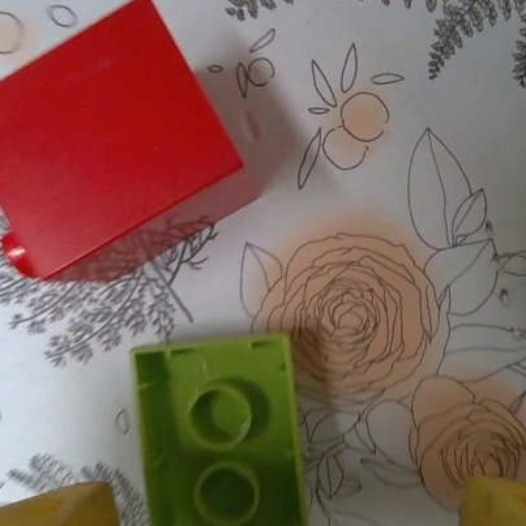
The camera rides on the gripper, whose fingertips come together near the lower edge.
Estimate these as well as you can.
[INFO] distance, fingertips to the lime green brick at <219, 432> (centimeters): 2
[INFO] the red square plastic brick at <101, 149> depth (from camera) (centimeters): 8
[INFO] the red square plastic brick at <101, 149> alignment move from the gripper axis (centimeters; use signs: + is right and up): [-3, 6]
